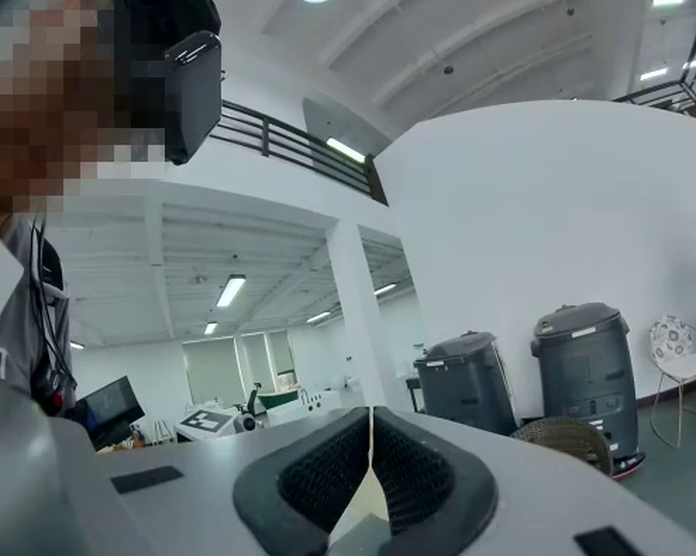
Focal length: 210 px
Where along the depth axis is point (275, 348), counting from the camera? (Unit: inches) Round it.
About 218 in
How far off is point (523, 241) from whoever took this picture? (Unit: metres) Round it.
About 1.56 m
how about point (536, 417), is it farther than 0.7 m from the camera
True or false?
True
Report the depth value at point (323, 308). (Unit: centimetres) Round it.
About 544 cm
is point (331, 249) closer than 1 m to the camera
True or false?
False
